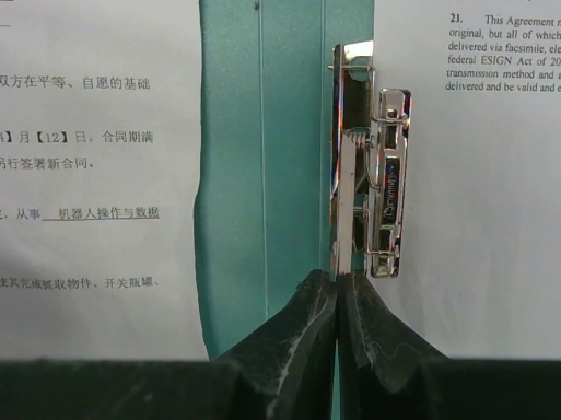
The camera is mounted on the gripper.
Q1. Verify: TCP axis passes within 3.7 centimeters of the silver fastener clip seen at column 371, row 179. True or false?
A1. true

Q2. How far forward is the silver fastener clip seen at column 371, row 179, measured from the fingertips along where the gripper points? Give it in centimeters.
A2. around 2.8 centimeters

